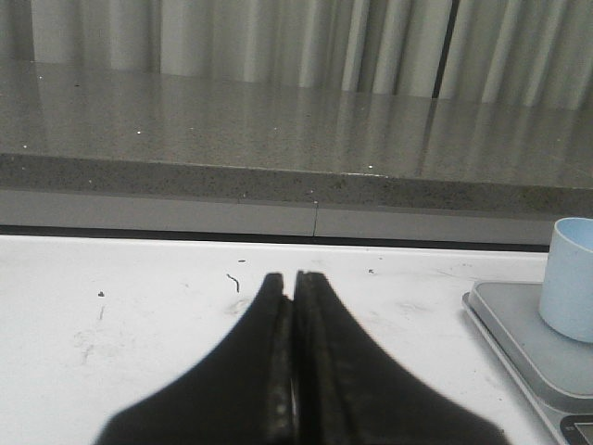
How far into the scene is the scale at x=519, y=338, counting from the camera? Use centimeters. Roughly is fine. Answer in a sentence. In this image, the depth of the scale at x=519, y=338 is roughly 37 cm.
Pixel x=509, y=82 from the scale at x=519, y=338, distance? Use centimeters. Roughly is fine. Answer in a sentence. The distance separating pixel x=509, y=82 and the scale at x=519, y=338 is roughly 99 cm.
What distance separates pixel x=502, y=278 from the camera? Use centimeters. Roughly is fine. Answer in a sentence. The image puts pixel x=502, y=278 at a depth of 53 cm.
Okay, pixel x=288, y=44 versus pixel x=402, y=169: which one's closer to the camera? Answer in a sentence. Of pixel x=402, y=169 and pixel x=288, y=44, the one nearer the lens is pixel x=402, y=169.
I'd like the distance from the camera to pixel x=521, y=94. Use centimeters. Roughly is fine. Answer in a sentence. Pixel x=521, y=94 appears at a camera distance of 119 cm.
What distance separates pixel x=254, y=204 from the camera? Use centimeters. Roughly is fine. Answer in a sentence. The image puts pixel x=254, y=204 at a depth of 53 cm.
